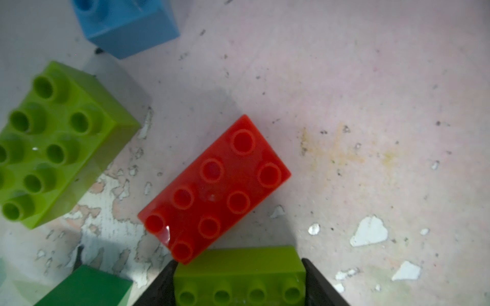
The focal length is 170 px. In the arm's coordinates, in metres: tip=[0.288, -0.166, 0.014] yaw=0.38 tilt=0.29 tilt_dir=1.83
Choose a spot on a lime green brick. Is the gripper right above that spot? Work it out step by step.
Lime green brick: pixel (239, 281)
Spot straight below the gripper: (239, 261)
Error right in the picture ~ -0.002 m
Error up in the picture ~ 0.004 m
Picture right, in the arm's axes = (cos(yaw), sin(yaw)) = (cos(0.38), sin(0.38)) = (0.929, 0.371)
Picture up, in the arm's axes = (-sin(yaw), cos(yaw)) = (-0.371, 0.929)
Move = error right * picture right + error up * picture up = -0.002 * (0.929, 0.371) + 0.004 * (-0.371, 0.929) = (-0.003, 0.003) m
Goal = tip + move = (0.288, -0.166) + (-0.003, 0.003) = (0.285, -0.163) m
Length of the move = sqrt((-0.003)**2 + 0.003**2) = 0.004 m
Lined up (within 0.02 m)? 0.004 < 0.02, so yes
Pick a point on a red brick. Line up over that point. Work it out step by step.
Red brick: pixel (215, 190)
Spot straight below the gripper: (239, 261)
Error right in the picture ~ -0.012 m
Error up in the picture ~ 0.043 m
Picture right, in the arm's axes = (cos(yaw), sin(yaw)) = (cos(0.38), sin(0.38)) = (0.929, 0.371)
Picture up, in the arm's axes = (-sin(yaw), cos(yaw)) = (-0.371, 0.929)
Move = error right * picture right + error up * picture up = -0.012 * (0.929, 0.371) + 0.043 * (-0.371, 0.929) = (-0.027, 0.035) m
Goal = tip + move = (0.288, -0.166) + (-0.027, 0.035) = (0.261, -0.131) m
Length of the move = sqrt((-0.027)**2 + 0.035**2) = 0.044 m
Lined up before the move (within 0.02 m)? 0.044 >= 0.02, so no
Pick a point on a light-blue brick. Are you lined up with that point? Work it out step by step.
Light-blue brick: pixel (126, 23)
Spot straight below the gripper: (239, 261)
Error right in the picture ~ -0.041 m
Error up in the picture ~ 0.102 m
Picture right, in the arm's axes = (cos(yaw), sin(yaw)) = (cos(0.38), sin(0.38)) = (0.929, 0.371)
Picture up, in the arm's axes = (-sin(yaw), cos(yaw)) = (-0.371, 0.929)
Move = error right * picture right + error up * picture up = -0.041 * (0.929, 0.371) + 0.102 * (-0.371, 0.929) = (-0.076, 0.080) m
Goal = tip + move = (0.288, -0.166) + (-0.076, 0.080) = (0.212, -0.086) m
Length of the move = sqrt((-0.076)**2 + 0.080**2) = 0.110 m
Lined up (within 0.02 m)? 0.110 >= 0.02, so no
